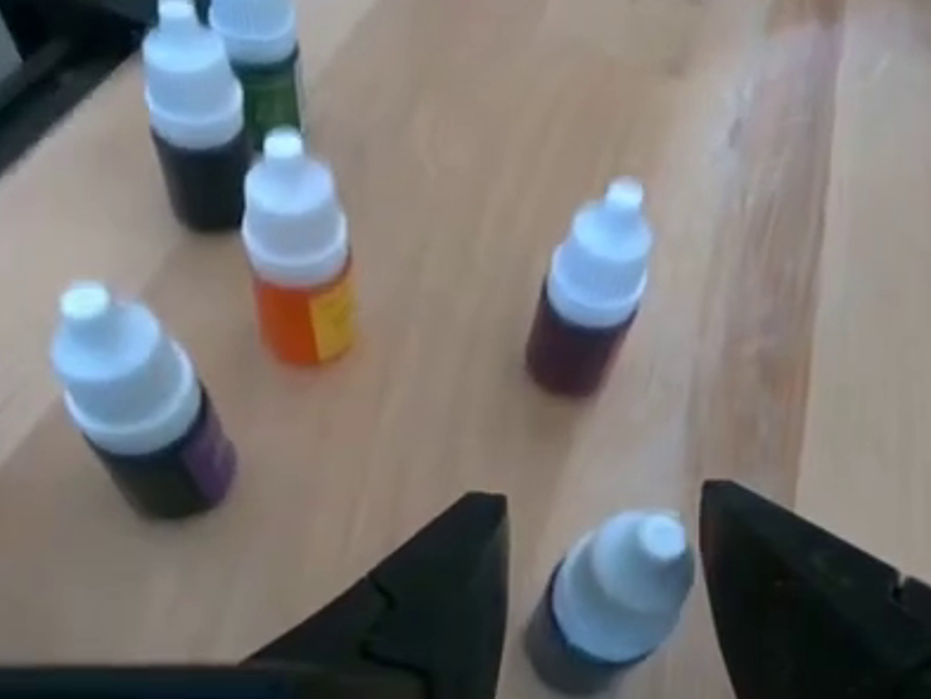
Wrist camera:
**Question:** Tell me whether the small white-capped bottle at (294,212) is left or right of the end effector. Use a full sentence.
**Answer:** The lateral correction needed for the small white-capped bottle at (294,212) is to the left.

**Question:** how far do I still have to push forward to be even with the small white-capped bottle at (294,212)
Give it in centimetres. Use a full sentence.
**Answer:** In the pointing direction, the distance still to close between the jaws and the small white-capped bottle at (294,212) is 3.0 centimetres.

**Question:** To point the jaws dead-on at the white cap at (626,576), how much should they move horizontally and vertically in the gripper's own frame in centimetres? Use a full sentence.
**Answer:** To center the white cap at (626,576) on the tool axis, the gripper moves 0.1 centimetres right and 0.2 centimetres down.

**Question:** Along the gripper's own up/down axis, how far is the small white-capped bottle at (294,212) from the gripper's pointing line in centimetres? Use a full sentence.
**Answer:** The tool-frame vertical offset from the gripper line to the small white-capped bottle at (294,212) comes out to 3.7 centimetres up.

